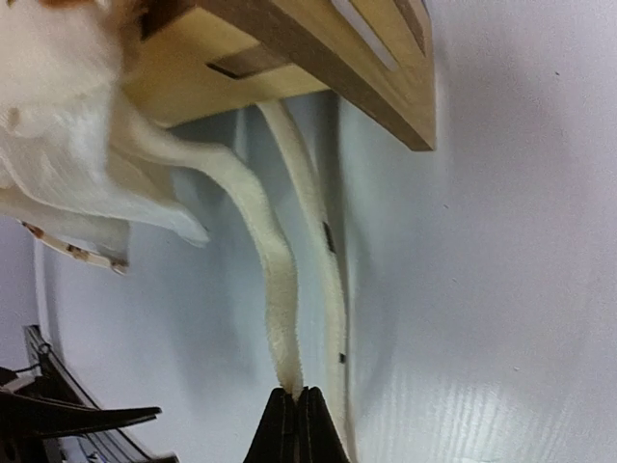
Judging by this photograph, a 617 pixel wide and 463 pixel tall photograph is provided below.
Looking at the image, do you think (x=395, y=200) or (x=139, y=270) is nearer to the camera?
(x=395, y=200)

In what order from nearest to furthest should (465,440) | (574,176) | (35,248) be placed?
(574,176) → (465,440) → (35,248)

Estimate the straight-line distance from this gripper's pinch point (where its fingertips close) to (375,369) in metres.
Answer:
0.057

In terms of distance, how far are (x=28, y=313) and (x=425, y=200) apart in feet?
2.489

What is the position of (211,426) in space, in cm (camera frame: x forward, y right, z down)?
(20.3, -6.4, 13.9)

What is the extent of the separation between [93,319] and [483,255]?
377mm

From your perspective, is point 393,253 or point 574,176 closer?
point 574,176

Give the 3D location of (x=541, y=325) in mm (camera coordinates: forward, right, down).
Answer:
(100, 91, 35)

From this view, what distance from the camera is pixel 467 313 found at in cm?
11.7

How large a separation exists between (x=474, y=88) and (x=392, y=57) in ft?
0.222

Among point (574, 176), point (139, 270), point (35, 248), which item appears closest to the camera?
point (574, 176)

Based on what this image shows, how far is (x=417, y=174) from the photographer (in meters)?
0.128

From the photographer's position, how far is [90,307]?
1.046ft

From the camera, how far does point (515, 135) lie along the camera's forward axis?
10.5 cm

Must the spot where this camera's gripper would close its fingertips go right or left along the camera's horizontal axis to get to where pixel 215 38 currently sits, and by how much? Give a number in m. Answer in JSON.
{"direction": "left", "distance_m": 0.018}

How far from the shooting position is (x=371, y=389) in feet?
0.455

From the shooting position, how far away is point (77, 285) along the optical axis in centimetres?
34.3

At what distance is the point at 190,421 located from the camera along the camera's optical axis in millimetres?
217

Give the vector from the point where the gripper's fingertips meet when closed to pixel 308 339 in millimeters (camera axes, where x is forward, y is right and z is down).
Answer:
(64, 4, 1)

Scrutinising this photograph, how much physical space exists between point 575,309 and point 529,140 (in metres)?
0.066

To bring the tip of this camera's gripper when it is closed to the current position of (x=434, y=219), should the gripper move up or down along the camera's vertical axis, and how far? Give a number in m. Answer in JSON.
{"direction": "up", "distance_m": 0.057}

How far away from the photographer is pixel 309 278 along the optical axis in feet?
0.511

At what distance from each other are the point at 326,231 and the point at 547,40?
0.422ft

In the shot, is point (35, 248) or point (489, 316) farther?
point (35, 248)

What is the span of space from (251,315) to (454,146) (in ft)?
0.438

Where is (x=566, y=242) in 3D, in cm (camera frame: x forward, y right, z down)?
(9.5, 9.7, 0.4)

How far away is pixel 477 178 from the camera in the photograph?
11.5 centimetres
